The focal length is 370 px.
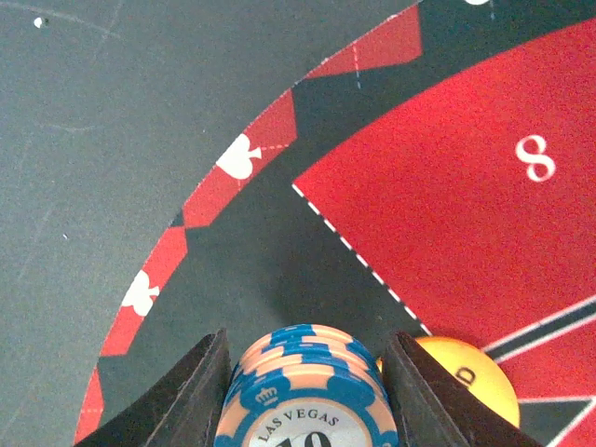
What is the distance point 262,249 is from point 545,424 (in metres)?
0.11

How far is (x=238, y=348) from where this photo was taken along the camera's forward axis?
12.5 cm

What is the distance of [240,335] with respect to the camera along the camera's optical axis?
12.5cm

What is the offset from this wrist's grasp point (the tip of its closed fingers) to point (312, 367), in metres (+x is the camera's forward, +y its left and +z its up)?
(-0.021, -0.001, 0.004)

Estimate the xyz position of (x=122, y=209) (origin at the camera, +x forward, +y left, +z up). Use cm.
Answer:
(12.8, 6.0, 0.5)

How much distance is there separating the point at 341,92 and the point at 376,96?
11mm

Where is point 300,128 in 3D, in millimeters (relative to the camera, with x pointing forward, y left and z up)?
(117, -2, 31)

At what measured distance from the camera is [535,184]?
109mm

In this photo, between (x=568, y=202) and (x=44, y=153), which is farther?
(x=44, y=153)

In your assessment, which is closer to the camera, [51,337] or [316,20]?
[316,20]

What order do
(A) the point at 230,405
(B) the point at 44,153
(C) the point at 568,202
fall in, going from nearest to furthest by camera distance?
(A) the point at 230,405
(C) the point at 568,202
(B) the point at 44,153

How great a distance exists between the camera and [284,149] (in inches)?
4.65

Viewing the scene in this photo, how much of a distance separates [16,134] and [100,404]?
0.10 metres

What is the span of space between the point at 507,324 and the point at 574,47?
0.08 m

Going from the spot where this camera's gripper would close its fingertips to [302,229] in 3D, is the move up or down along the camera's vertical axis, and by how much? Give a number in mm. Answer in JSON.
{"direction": "up", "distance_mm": 32}

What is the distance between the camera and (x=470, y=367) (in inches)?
4.37

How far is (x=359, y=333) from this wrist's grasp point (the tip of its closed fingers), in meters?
0.03

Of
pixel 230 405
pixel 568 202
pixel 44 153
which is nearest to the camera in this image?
pixel 230 405

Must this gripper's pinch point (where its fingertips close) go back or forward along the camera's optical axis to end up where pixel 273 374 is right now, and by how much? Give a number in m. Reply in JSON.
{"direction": "back", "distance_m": 0.021}

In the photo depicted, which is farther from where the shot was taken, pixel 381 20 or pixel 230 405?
pixel 381 20

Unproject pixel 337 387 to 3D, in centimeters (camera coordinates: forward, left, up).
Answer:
(7.4, -0.9, -3.3)

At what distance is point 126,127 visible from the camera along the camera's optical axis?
0.12m

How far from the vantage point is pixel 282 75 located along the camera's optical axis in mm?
117

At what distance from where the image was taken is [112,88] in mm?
125

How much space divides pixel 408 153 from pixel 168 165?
79mm

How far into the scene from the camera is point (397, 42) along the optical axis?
0.363 feet
